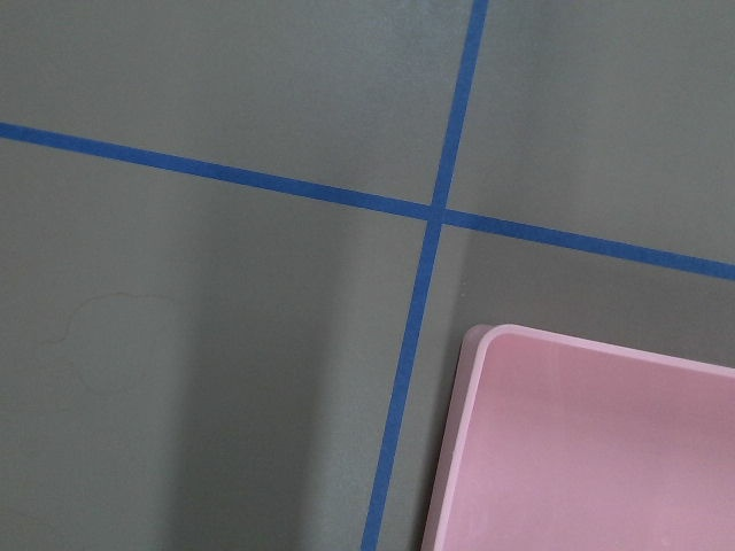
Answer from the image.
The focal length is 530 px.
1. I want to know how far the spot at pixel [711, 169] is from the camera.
About 345 mm.
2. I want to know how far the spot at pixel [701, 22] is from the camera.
Close to 344 mm.
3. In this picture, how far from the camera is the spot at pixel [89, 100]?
358 mm or so.
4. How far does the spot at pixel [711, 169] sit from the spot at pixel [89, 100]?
They're about 415 mm apart.
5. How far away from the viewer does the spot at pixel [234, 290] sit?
That's 356 mm.
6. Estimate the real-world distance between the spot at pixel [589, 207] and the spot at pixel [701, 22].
approx 140 mm
